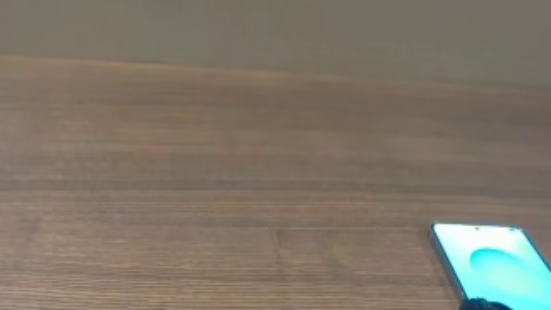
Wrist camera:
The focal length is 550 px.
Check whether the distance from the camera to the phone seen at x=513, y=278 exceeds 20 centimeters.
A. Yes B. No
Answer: A.
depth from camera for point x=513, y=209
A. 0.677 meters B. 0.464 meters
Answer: B.
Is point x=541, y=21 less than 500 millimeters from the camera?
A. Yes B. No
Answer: B.
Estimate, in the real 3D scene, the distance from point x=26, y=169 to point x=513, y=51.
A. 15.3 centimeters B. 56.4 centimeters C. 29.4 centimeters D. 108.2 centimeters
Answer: B.
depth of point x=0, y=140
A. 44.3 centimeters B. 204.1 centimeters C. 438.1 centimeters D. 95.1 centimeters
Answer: A.
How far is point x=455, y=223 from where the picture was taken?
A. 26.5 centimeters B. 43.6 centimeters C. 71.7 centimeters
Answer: B.
